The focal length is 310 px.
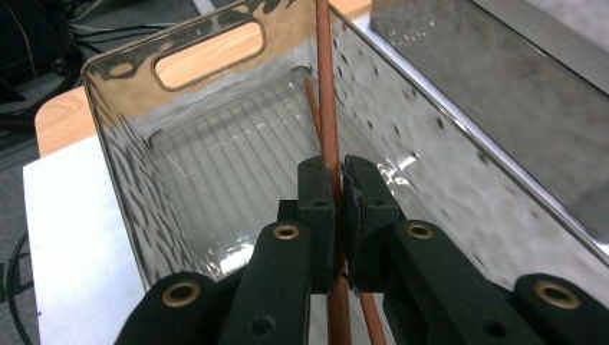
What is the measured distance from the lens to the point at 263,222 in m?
0.21

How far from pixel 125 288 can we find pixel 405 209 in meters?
0.19

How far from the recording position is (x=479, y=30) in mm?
195

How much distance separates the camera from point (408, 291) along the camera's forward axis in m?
0.07

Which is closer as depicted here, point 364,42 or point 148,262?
point 148,262

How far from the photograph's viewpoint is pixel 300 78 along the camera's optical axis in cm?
27.0

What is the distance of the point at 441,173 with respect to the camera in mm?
177

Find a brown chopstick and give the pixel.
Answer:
[325,86]

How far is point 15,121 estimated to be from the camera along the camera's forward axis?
98.2cm

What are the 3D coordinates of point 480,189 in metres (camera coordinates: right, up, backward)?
(0.087, -0.008, -0.154)

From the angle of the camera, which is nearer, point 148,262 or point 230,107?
point 148,262

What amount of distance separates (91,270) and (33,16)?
4.364 ft

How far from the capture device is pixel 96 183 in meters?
0.23

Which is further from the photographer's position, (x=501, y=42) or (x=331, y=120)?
(x=501, y=42)

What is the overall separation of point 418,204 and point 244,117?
0.15 meters

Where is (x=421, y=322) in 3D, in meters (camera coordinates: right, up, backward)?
(0.023, -0.030, -0.062)

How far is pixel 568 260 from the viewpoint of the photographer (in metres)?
0.13

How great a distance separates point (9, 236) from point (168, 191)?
3.375 ft
